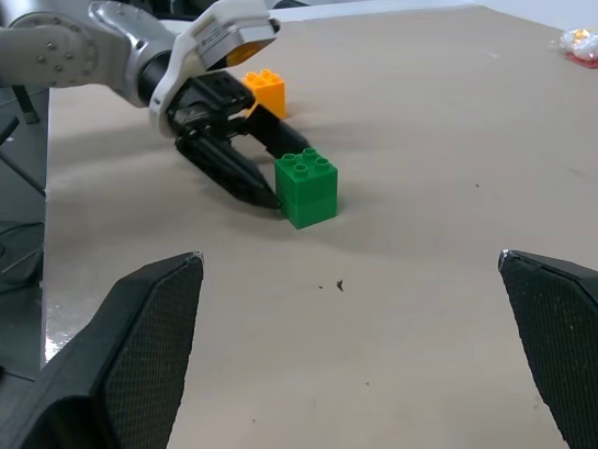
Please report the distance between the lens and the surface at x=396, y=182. 0.327 metres
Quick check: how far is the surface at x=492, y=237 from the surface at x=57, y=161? 0.341 metres
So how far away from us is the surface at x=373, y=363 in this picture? 0.203 metres
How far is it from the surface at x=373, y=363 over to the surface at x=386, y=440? 0.037 metres
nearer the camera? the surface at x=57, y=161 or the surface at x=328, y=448 the surface at x=328, y=448
